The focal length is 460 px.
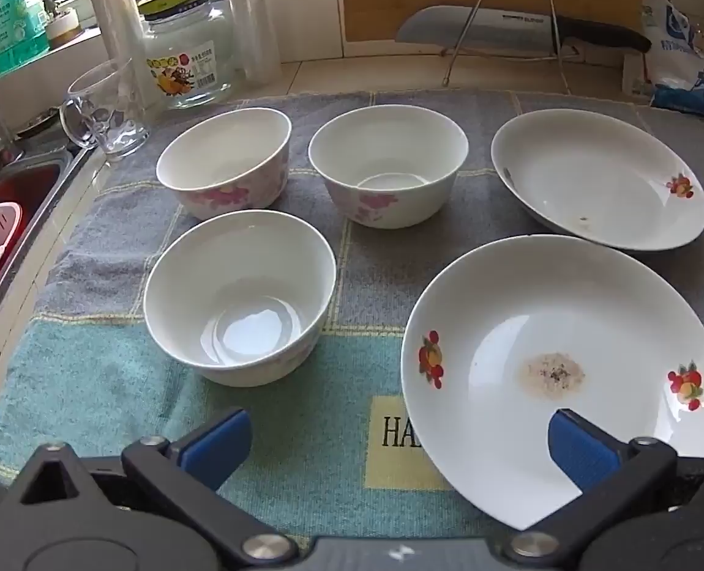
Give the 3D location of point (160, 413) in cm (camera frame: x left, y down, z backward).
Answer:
(11.5, 7.4, -24.6)

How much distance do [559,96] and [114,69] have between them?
1.642 ft

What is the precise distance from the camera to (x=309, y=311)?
263 millimetres

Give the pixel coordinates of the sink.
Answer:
(8, 187)

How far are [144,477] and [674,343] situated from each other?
268 mm

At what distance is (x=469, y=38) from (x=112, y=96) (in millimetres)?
385

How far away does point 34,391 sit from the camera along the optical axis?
0.27 m

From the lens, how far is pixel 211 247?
10.73 inches

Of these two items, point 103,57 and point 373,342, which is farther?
point 103,57

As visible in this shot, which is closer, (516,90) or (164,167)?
(164,167)

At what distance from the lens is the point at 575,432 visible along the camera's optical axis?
111 mm

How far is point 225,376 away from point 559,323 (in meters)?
0.19

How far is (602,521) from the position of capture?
0.06 metres

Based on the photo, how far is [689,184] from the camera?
293 millimetres

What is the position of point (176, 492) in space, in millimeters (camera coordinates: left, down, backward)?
(33, 37, -73)

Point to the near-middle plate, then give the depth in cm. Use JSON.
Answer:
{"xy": [559, 321], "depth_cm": 25.2}

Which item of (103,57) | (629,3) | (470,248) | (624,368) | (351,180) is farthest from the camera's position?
(103,57)

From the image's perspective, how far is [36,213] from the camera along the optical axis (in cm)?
40.6

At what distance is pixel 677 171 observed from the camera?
0.30m
